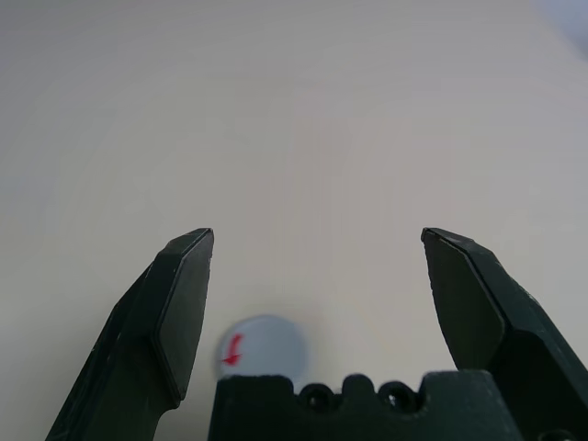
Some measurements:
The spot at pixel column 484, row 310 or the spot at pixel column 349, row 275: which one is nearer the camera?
spot at pixel column 484, row 310
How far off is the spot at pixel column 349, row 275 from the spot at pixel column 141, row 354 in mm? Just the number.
181
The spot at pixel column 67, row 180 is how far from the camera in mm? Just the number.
310
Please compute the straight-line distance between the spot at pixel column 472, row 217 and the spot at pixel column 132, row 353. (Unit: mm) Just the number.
272
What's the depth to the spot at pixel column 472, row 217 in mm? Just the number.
281
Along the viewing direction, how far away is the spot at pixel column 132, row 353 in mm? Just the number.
76
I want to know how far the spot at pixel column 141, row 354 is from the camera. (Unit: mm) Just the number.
78
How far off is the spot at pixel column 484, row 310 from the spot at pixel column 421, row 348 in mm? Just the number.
135
